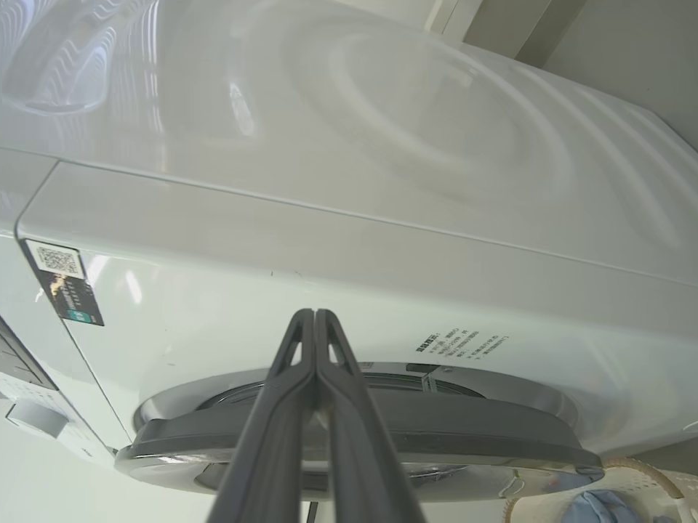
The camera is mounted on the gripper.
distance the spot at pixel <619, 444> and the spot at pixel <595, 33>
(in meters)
0.797
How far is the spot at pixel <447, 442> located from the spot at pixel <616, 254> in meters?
0.195
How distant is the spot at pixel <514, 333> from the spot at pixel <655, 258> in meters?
0.170
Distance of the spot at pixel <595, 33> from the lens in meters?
0.787
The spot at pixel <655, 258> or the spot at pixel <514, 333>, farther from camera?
spot at pixel <655, 258>
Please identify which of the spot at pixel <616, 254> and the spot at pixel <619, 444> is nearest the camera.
spot at pixel <616, 254>
